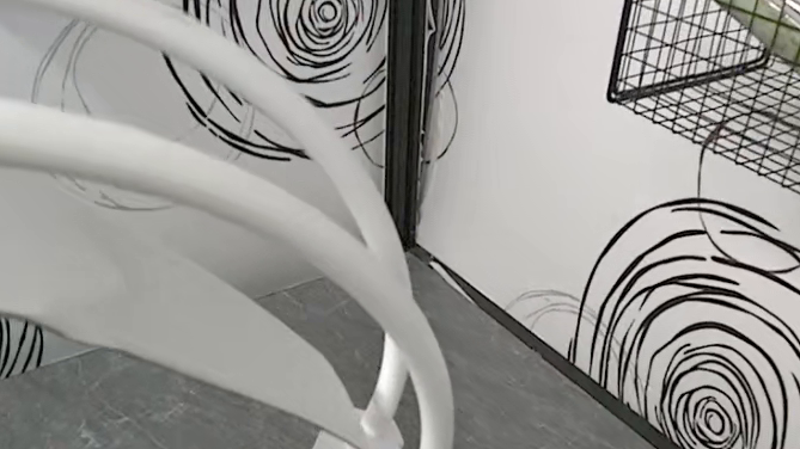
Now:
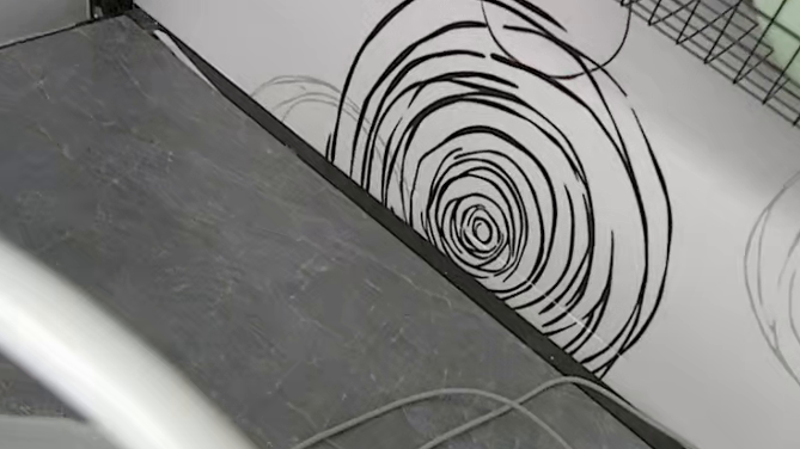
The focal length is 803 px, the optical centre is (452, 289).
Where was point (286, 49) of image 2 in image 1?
[533, 268]
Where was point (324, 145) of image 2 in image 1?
[566, 348]
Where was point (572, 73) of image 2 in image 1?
[788, 267]
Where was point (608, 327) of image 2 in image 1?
out of view
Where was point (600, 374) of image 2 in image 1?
out of view
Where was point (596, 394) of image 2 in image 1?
out of view
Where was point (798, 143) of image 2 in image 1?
out of view
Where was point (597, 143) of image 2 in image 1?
out of view
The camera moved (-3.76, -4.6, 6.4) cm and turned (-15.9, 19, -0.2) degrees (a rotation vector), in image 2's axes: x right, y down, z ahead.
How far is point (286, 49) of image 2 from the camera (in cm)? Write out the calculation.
Same point in image 1: (533, 268)
Lens distortion: small, but non-square pixels can throw off triangulation
Estimated depth ≈ 71.0 cm
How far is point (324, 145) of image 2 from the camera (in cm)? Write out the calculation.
Same point in image 1: (566, 348)
Lens distortion: small, but non-square pixels can throw off triangulation
Estimated depth ≈ 72.5 cm
